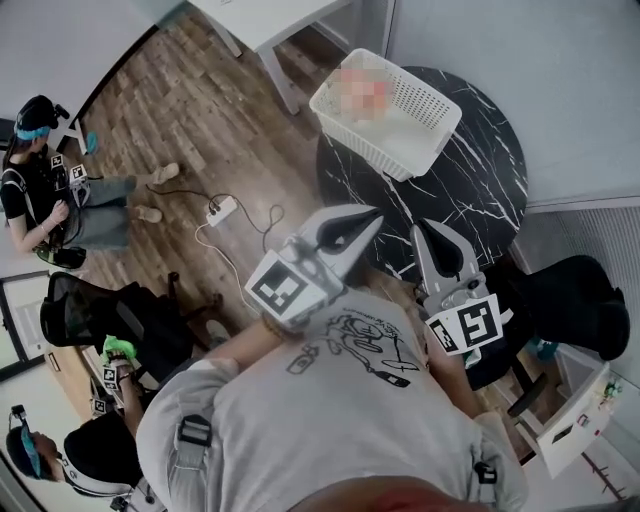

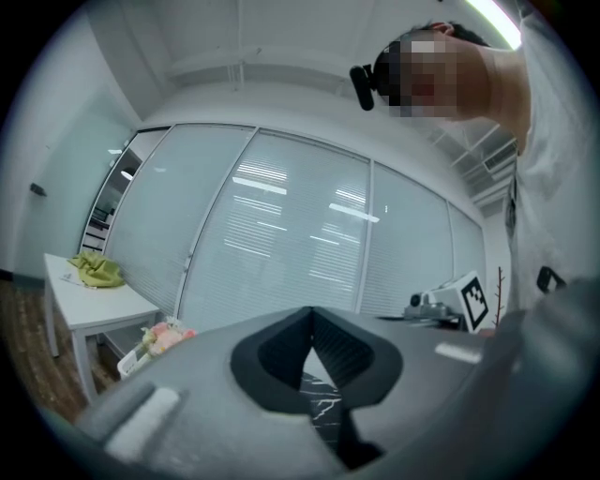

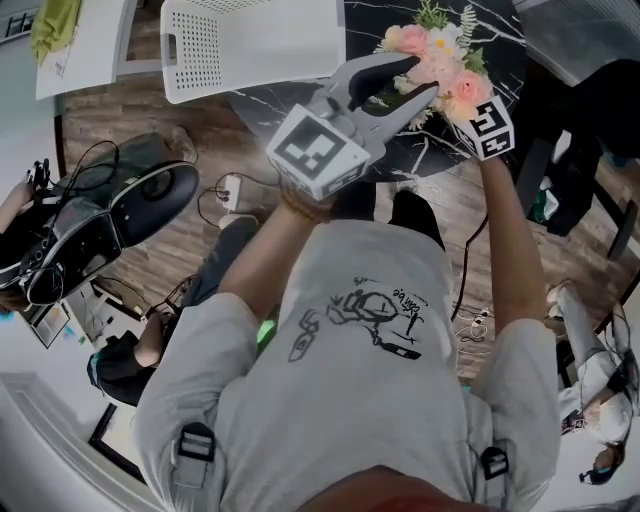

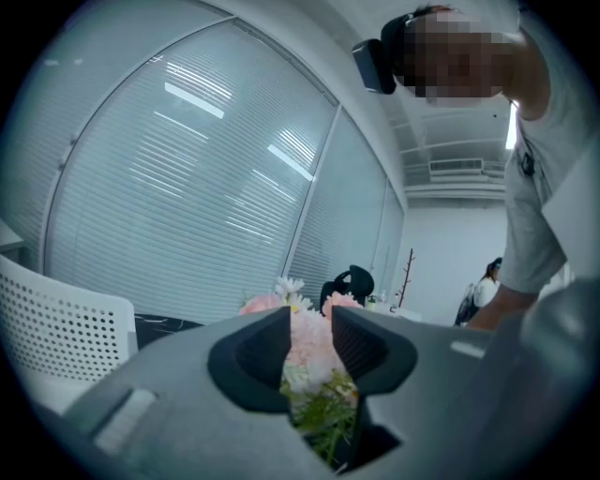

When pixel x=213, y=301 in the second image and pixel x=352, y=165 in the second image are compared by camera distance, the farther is pixel x=352, y=165 in the second image.
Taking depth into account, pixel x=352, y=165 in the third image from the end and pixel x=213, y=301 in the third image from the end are 58.1 in apart.
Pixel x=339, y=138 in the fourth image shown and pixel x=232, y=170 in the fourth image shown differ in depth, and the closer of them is pixel x=232, y=170 in the fourth image shown.
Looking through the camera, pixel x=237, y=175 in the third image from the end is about 37.3 in away.
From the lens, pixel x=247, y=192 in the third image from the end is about 36.6 in away.
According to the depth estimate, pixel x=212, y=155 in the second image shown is 37.5 in from the camera.
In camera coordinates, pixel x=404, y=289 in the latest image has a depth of 81.0 in.
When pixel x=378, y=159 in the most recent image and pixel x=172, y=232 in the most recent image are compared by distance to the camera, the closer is pixel x=172, y=232 in the most recent image.
